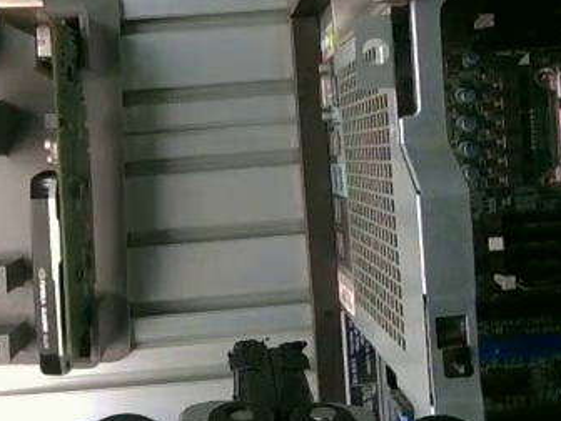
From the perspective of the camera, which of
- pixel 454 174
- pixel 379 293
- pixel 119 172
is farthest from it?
pixel 119 172

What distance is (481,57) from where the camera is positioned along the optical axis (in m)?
0.36

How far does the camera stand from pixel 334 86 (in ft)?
1.06

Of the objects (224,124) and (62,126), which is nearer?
(62,126)

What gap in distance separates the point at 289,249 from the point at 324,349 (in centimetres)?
5.8

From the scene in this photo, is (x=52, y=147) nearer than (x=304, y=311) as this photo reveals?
Yes

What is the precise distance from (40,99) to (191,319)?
0.15 meters

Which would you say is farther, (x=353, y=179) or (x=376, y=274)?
(x=353, y=179)

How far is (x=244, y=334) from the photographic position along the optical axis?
377 mm

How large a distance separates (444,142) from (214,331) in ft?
0.66

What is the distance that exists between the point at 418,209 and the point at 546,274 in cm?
18.9

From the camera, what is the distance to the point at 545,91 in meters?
0.36

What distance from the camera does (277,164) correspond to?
0.37m

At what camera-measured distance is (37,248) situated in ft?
0.93

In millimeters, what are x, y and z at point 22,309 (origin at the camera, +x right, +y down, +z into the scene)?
(-144, 55, 360)

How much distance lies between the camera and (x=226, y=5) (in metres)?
0.36

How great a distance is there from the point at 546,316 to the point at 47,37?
29.5 centimetres

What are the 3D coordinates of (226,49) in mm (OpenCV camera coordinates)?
(-31, -90, 363)

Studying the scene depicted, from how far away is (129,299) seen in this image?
0.37 metres

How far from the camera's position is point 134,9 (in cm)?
35.8

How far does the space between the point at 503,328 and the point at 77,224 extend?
23.3 cm

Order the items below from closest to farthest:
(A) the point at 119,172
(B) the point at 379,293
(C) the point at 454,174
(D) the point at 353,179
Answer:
(C) the point at 454,174 → (B) the point at 379,293 → (D) the point at 353,179 → (A) the point at 119,172

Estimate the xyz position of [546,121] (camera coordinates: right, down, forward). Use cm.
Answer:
(14.3, -4.9, 36.2)
